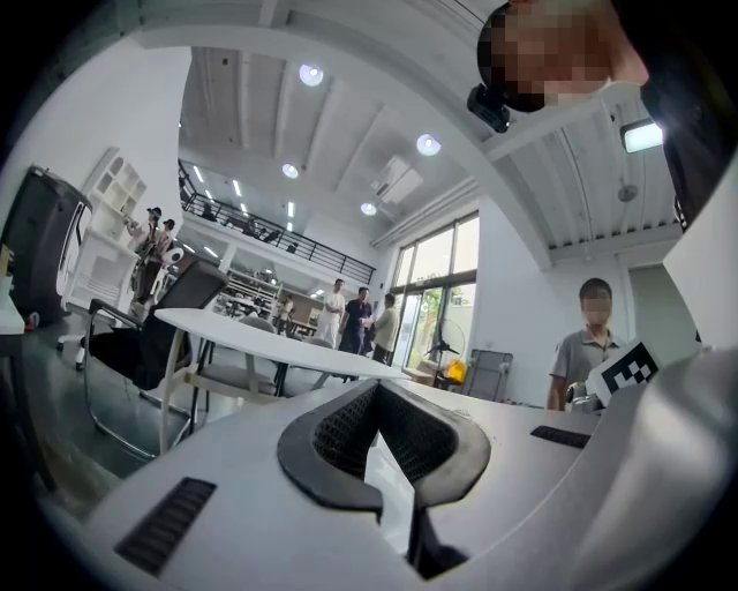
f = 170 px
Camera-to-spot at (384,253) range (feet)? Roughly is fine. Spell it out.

twenty-one feet

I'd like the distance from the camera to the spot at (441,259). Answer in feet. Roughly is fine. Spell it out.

fourteen feet

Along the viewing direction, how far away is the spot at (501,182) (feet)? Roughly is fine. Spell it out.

four feet

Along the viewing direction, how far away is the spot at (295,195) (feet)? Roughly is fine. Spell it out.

seventeen feet

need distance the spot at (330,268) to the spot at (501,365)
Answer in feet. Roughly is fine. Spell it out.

eighteen feet

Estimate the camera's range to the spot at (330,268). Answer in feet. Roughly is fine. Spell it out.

nineteen feet

